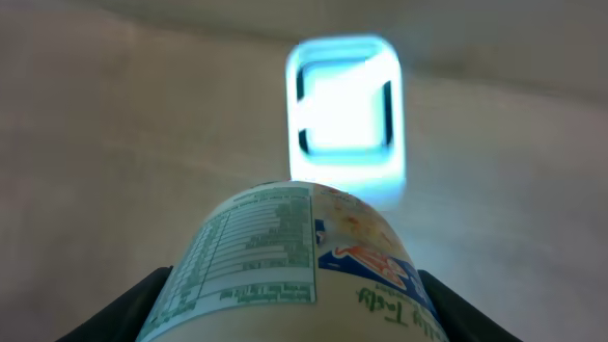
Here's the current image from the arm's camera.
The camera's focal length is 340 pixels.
Tell me how far into the scene the container @ 294,259 sits, measured from the camera. In cm, please. Format: JSON
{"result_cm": 6.8}
Tell me how far into the scene the point at 423,86 sits, measured from the camera. In cm, please. Format: JSON
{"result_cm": 34.2}
Tell me how far into the scene the point at 273,53 sits, measured from the camera. In cm, please. Format: JSON
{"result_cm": 37.3}
Tell me how far into the scene the point at 163,307 sits, measured from the camera. In cm, please. Format: JSON
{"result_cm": 6.9}
